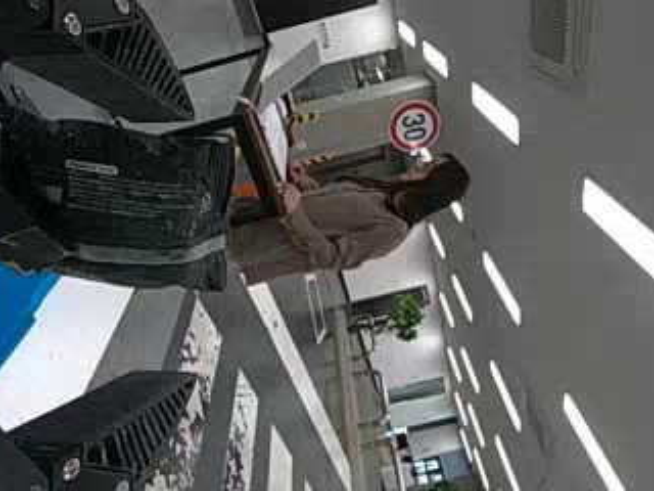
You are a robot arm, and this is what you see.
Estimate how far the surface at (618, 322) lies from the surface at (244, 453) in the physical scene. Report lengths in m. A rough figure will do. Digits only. 2.8
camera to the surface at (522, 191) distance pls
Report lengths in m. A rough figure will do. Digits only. 4.4
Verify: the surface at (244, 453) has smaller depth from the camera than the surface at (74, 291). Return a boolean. False
